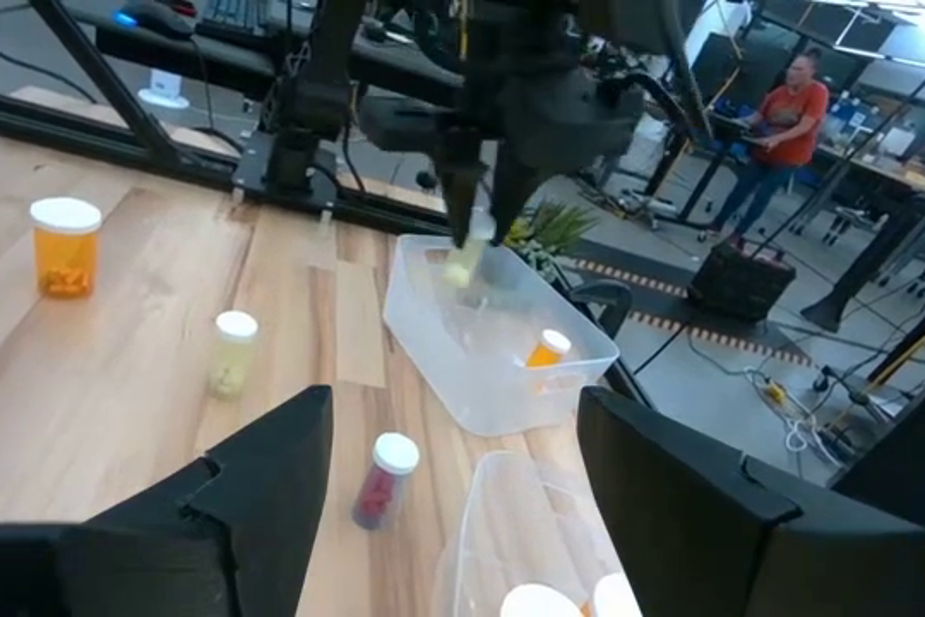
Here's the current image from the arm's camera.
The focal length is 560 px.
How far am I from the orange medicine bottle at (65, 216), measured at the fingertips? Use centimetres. About 39.6 centimetres.
